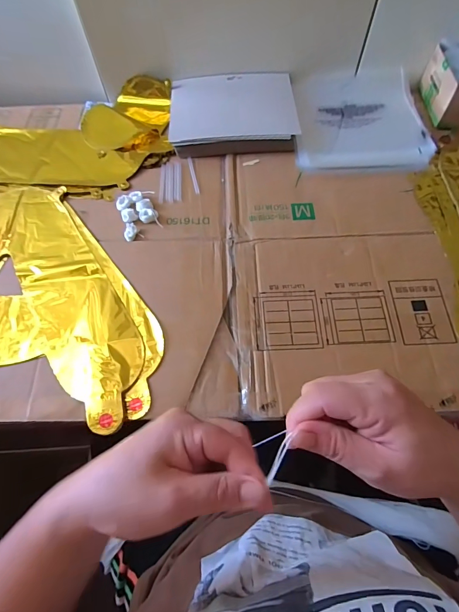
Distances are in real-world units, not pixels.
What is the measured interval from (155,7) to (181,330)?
0.576 meters

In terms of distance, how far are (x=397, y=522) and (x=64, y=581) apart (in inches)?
18.01

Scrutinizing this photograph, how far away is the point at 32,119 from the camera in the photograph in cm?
65.3

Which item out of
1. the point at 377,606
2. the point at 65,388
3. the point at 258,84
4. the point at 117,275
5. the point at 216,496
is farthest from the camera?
the point at 258,84

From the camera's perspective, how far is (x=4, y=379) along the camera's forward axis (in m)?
0.414

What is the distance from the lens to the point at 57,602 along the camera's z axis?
233 mm

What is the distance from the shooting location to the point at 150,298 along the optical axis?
1.506 feet

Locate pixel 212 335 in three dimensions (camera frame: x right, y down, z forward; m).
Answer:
(-0.022, 0.037, 0.440)

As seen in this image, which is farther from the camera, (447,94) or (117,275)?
(447,94)

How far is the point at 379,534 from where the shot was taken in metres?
0.346

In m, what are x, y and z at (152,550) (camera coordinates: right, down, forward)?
(-0.107, 0.340, 0.474)

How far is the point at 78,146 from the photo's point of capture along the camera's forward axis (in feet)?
1.967

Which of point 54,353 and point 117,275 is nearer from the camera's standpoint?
point 54,353

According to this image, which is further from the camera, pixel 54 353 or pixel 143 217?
pixel 143 217

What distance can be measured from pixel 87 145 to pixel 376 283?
51.7cm

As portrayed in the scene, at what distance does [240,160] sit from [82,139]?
276 millimetres

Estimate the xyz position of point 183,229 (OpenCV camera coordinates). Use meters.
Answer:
(-0.068, -0.113, 0.517)

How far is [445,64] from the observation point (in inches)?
22.92

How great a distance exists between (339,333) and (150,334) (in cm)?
23.8

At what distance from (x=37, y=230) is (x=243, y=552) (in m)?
0.490

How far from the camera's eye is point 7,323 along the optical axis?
448mm

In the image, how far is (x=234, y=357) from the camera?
1.404 feet

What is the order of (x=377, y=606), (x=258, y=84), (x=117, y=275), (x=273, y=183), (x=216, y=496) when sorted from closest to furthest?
(x=216, y=496) < (x=377, y=606) < (x=117, y=275) < (x=273, y=183) < (x=258, y=84)
